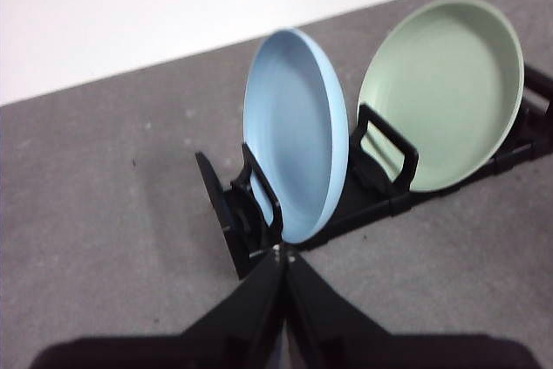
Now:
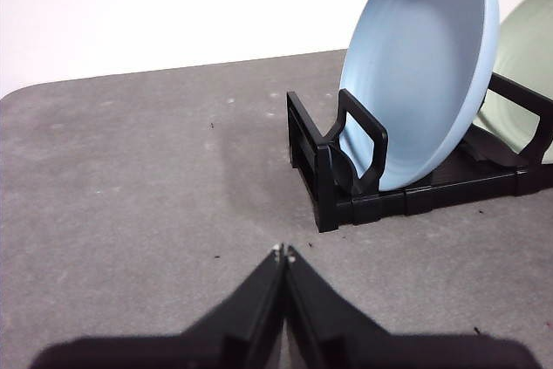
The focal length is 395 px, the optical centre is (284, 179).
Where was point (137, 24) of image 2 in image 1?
[35, 47]
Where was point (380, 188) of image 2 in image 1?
[284, 240]
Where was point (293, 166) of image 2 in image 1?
[213, 208]
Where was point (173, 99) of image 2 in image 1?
[90, 131]
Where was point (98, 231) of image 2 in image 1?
[49, 310]
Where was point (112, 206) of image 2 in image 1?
[55, 279]
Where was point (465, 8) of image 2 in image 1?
[327, 96]
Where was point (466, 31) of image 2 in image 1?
[329, 118]
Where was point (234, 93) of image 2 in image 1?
[150, 115]
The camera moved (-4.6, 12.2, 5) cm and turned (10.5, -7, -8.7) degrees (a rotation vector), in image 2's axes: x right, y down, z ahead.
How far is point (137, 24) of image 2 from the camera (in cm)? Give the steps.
In image 1: (35, 47)
Lens distortion: small
Without the rotation = (35, 47) rotated by (-10.5, 7, 8.7) degrees = (122, 101)
Parallax in y = 101 - 24 = 77 px
Pixels from centre = 101 - 179 = -78 px
Depth = (focal length × move down - pixels from centre × move ahead) / parallax = (395 × 12.2 - (-78) × 5) / 77 = (4819 - (-390)) / 77 = 5209 / 77 = 67.6 cm
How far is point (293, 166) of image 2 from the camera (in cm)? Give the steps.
In image 1: (213, 208)
Lens distortion: small
Without the rotation = (213, 208) rotated by (-10.5, 7, 8.7) degrees = (251, 274)
Parallax in y = 274 - 166 = 108 px
Pixels from centre = 274 - 179 = 95 px
Depth = (focal length × move down - pixels from centre × move ahead) / parallax = (395 × 12.2 - 95 × 5) / 108 = (4819 - 475) / 108 = 4344 / 108 = 40.2 cm
